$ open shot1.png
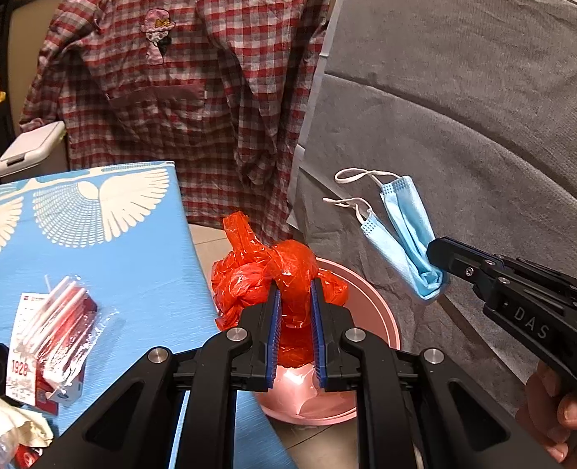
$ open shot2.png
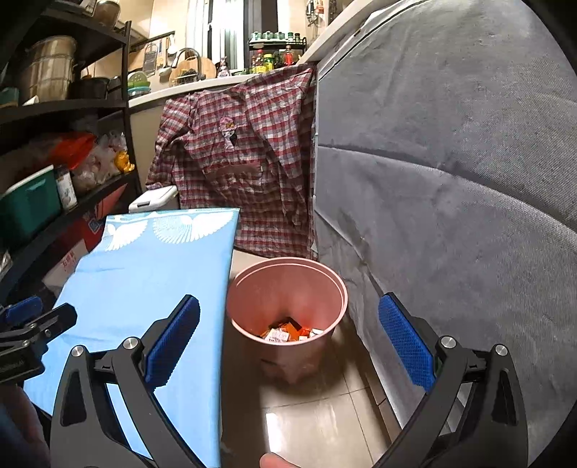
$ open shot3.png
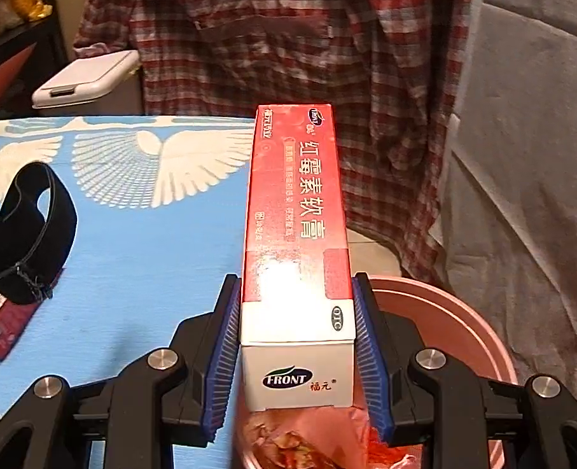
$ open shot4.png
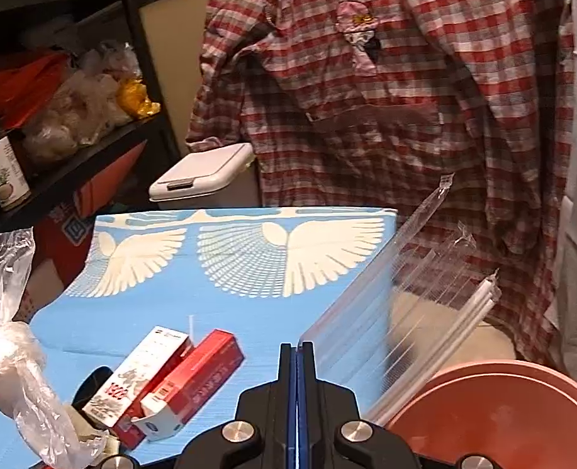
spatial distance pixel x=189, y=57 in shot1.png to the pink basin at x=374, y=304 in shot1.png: 0.641 m
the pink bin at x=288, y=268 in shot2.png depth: 0.542 m
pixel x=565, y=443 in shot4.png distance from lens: 0.277 m
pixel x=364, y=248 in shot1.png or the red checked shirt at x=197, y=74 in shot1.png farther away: The red checked shirt at x=197, y=74 in shot1.png
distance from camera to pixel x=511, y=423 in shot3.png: 0.065 m
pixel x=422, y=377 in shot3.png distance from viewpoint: 0.075 m
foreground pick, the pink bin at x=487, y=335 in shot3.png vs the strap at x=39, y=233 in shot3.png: The strap
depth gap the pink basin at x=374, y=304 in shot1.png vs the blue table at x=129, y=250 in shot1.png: 0.086 m
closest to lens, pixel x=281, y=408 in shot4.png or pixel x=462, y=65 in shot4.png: Pixel x=281, y=408 in shot4.png
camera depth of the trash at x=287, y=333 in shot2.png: 0.529 m
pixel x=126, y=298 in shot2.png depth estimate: 0.344 m
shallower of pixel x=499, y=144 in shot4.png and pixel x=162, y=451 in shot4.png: Pixel x=162, y=451 in shot4.png
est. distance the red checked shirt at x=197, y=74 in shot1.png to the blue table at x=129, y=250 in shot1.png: 0.441 m
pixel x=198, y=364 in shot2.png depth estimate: 0.239 m
